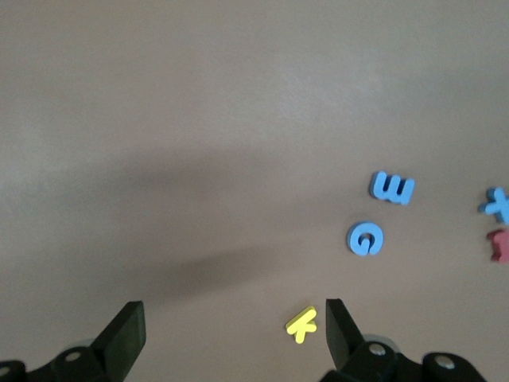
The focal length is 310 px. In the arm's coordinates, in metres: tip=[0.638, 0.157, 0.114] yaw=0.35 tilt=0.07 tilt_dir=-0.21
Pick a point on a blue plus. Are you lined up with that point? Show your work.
Blue plus: pixel (497, 204)
Spot straight below the gripper: (235, 238)
Gap right in the picture ~ 0.246 m
Gap up in the picture ~ 0.025 m
Picture right, in the arm's axes = (cos(yaw), sin(yaw)) = (cos(0.35), sin(0.35)) = (0.939, 0.343)
Picture up, in the arm's axes = (-sin(yaw), cos(yaw)) = (-0.343, 0.939)
Move = gap right * picture right + gap up * picture up = 0.246 * (0.939, 0.343) + 0.025 * (-0.343, 0.939) = (0.222, 0.108) m
New position = tip + move = (0.638, 0.157) + (0.222, 0.108) = (0.860, 0.265) m
Distance to move = sqrt(0.222**2 + 0.108**2) = 0.247 m
Lined up (within 0.02 m)? 0.247 >= 0.02, so no
